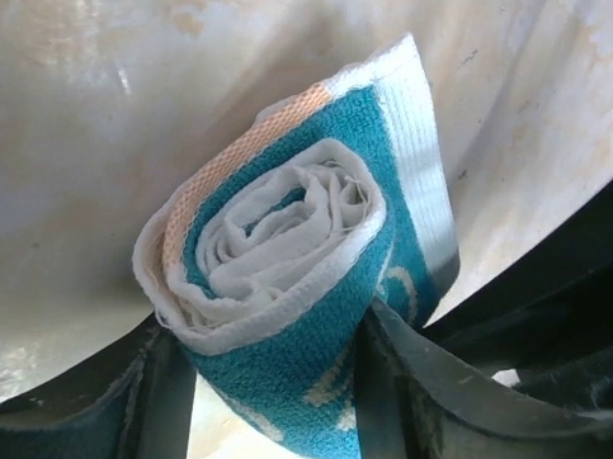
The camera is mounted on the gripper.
Q1. how far the towel seen at [305, 226] from gripper fingers
A1. ~3.9 cm

